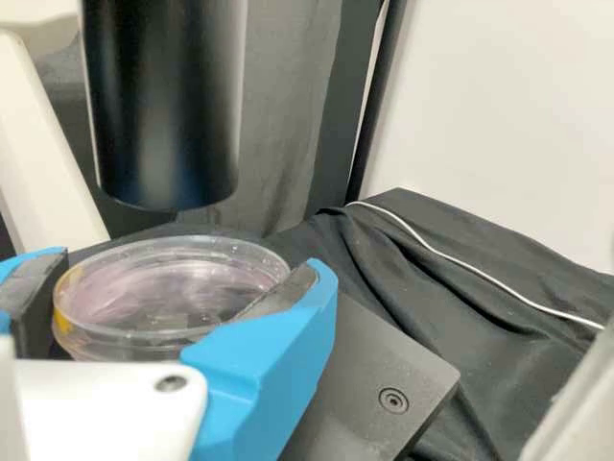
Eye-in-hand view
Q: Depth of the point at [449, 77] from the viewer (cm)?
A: 77.5
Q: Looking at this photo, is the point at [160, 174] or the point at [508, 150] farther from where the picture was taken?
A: point at [508, 150]
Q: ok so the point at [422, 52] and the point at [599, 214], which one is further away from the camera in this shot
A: point at [422, 52]
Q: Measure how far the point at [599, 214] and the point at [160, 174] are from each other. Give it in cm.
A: 76.1
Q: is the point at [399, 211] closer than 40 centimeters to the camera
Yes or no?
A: No
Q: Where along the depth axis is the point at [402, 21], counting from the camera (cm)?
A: 80.3
